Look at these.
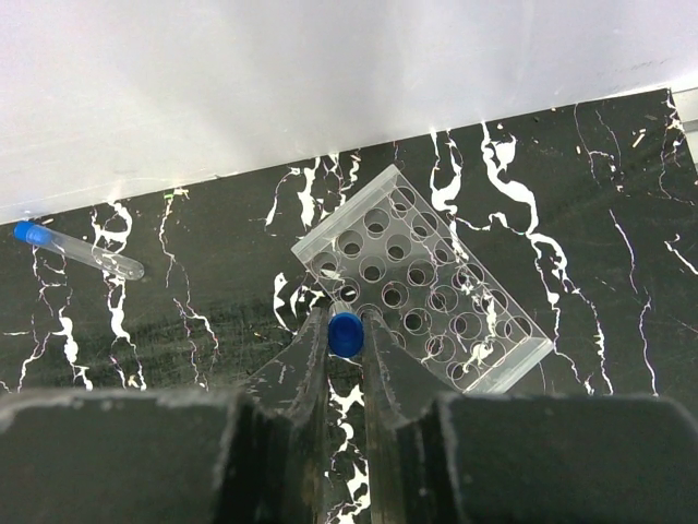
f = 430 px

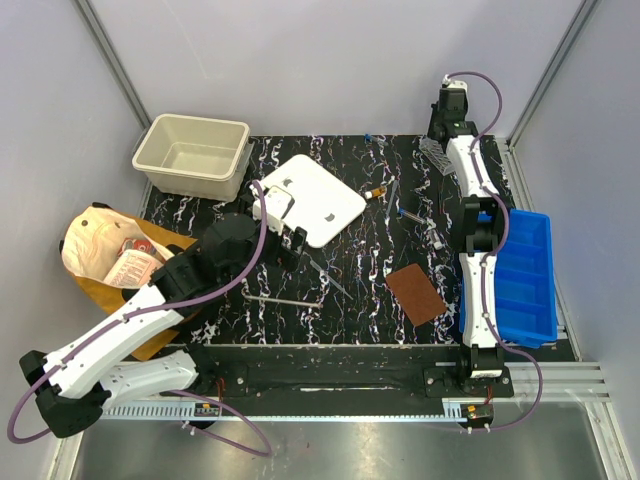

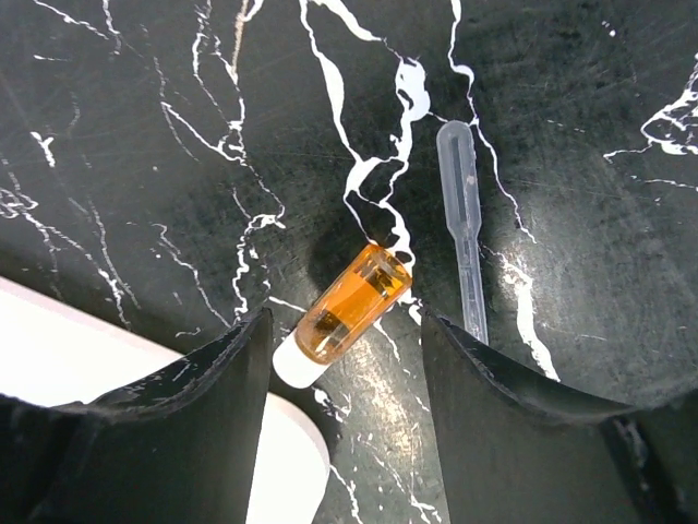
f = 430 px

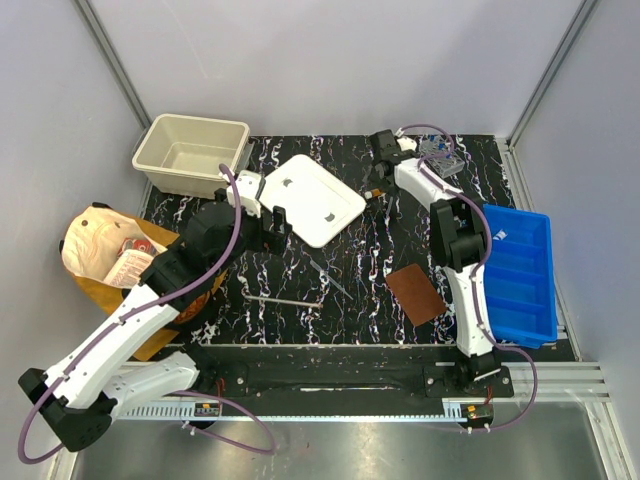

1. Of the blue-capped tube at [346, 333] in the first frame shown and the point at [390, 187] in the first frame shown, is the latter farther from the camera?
yep
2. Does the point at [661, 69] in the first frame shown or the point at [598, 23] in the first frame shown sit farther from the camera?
Comparing the point at [598, 23] in the first frame shown and the point at [661, 69] in the first frame shown, the more distant object is the point at [661, 69] in the first frame shown.
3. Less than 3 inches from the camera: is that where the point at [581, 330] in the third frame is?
nope
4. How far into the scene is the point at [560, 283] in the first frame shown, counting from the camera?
From where the picture was taken, the point at [560, 283] in the first frame shown is about 10.4 inches away.
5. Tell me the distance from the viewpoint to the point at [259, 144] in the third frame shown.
The camera is separated from the point at [259, 144] in the third frame shown by 6.5 inches.
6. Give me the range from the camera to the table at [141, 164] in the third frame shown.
The distance from the camera to the table at [141, 164] in the third frame shown is 7.0 inches.
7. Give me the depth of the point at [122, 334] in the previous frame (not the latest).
The scene depth at the point at [122, 334] in the previous frame (not the latest) is 7.3 inches.
